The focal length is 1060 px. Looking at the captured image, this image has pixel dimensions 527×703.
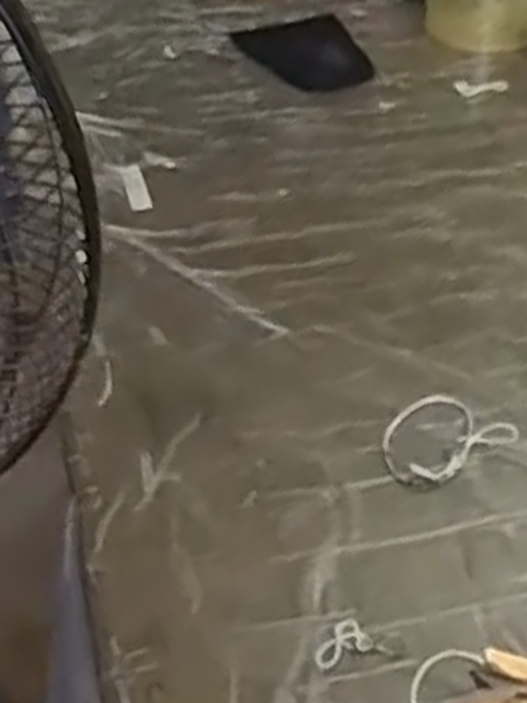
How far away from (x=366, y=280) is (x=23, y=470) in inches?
11.36

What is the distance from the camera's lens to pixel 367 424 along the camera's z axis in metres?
0.579

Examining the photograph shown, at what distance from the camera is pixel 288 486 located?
55.4cm

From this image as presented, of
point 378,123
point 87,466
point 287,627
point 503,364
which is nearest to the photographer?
point 287,627

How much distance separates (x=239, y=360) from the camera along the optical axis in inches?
24.60

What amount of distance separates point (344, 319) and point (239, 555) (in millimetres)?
183

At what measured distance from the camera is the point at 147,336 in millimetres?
637

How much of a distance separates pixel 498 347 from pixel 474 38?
38.4 cm

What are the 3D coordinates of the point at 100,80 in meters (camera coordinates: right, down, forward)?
(-0.134, -0.223, 0.863)

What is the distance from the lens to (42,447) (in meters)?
0.761

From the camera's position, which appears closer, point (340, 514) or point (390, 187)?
point (340, 514)

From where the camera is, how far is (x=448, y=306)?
25.93 inches

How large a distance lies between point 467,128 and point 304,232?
183 mm

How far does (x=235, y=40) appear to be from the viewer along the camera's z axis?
92.2cm

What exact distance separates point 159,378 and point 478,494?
190 millimetres

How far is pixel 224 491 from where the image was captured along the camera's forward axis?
55.3cm

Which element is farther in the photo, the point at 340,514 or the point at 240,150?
the point at 240,150

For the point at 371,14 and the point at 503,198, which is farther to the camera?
the point at 371,14

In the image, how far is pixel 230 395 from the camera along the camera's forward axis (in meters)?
0.605

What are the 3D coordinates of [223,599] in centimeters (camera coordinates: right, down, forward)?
(-1.8, 11.4, 50.4)

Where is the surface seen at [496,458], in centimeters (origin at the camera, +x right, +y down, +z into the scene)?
(12.3, 5.6, 56.1)

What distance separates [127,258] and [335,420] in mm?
195

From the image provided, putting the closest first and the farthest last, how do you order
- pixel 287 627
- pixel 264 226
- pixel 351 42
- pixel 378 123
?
pixel 287 627, pixel 264 226, pixel 378 123, pixel 351 42
